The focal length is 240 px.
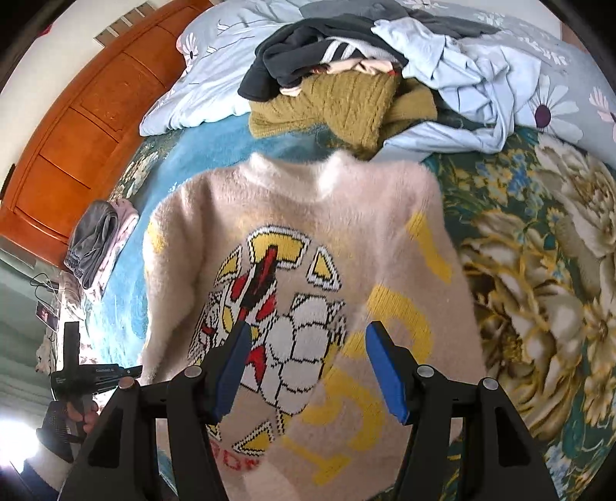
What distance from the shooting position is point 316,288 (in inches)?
8.66

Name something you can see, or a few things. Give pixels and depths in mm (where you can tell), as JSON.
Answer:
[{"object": "floral quilt", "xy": [539, 270]}, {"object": "beige fuzzy sweater", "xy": [308, 216], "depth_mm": 246}, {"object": "wooden headboard", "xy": [77, 135]}]

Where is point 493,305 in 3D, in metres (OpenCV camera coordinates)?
(0.161, 0.036, 0.157)

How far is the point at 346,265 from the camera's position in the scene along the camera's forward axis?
21.4cm

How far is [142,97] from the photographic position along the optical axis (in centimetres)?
70.1

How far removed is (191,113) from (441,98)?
632 millimetres

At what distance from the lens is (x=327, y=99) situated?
0.793 ft

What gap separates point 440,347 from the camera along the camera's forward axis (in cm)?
12.8

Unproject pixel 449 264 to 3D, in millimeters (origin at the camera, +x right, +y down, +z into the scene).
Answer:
(102, 0, 148)

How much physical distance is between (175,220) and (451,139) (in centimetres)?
34.7

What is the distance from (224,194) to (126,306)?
0.373 meters

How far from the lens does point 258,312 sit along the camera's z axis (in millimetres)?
234

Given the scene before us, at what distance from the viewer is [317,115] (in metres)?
0.289

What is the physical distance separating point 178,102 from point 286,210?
26.94 inches

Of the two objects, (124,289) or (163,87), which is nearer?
(124,289)

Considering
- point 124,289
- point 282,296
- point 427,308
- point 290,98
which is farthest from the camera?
point 124,289

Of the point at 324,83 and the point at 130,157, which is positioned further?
the point at 130,157

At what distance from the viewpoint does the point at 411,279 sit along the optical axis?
0.142 metres
